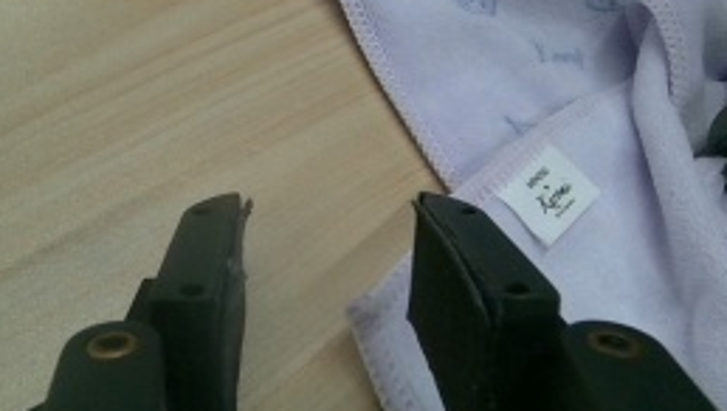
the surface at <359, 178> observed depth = 16.2 cm
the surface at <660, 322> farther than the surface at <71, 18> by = 3.5 cm
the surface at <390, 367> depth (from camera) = 13.4 cm
